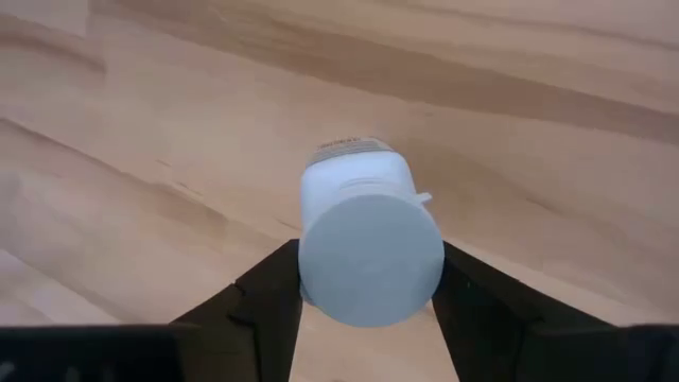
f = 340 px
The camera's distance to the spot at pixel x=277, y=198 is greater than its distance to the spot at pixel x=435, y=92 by 4cm.
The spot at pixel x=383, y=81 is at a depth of 20cm.
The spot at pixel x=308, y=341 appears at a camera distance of 24cm.
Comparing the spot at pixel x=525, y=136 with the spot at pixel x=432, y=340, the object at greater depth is the spot at pixel x=432, y=340.
